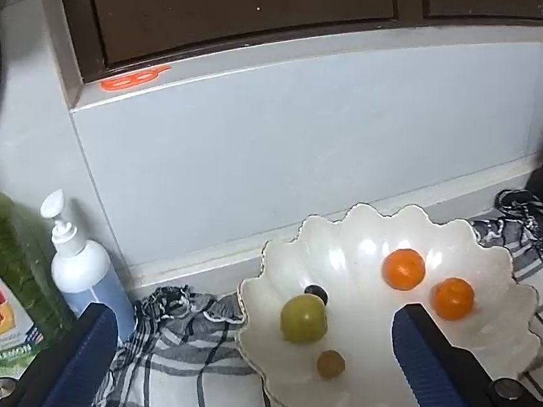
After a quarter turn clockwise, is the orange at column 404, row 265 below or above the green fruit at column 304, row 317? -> below
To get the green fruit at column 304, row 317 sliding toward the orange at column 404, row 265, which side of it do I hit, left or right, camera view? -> left
